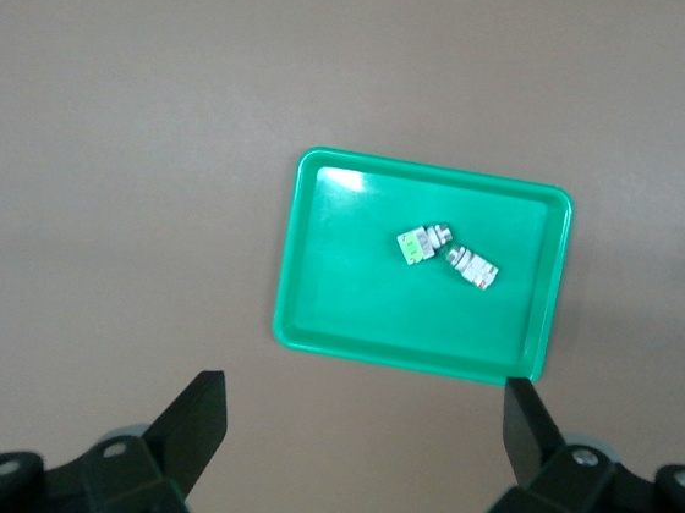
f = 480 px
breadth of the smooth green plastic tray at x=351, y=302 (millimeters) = 338
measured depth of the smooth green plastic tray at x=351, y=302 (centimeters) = 61
